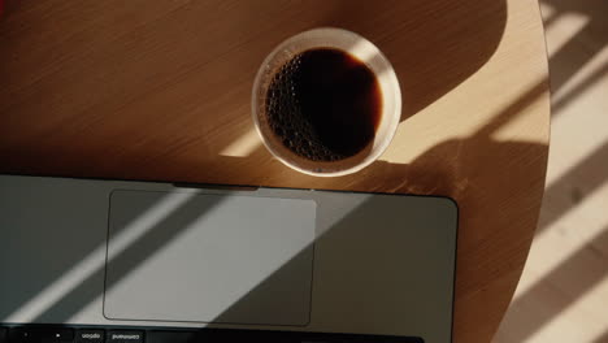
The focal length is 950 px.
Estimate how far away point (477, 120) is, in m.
0.59
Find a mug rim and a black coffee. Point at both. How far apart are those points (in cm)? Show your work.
Mug rim: pixel (391, 118), depth: about 54.5 cm
Black coffee: pixel (324, 104), depth: about 56.2 cm
Difference in the image plane: about 3.9 cm
Depth difference = 56.2 - 54.5 = 1.7 cm
Total distance = sqrt(difference in the image plane^2 + depth difference^2) = sqrt(3.9^2 + 1.7^2) = 4.3 cm
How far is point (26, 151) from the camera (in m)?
0.58
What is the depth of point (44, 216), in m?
0.57
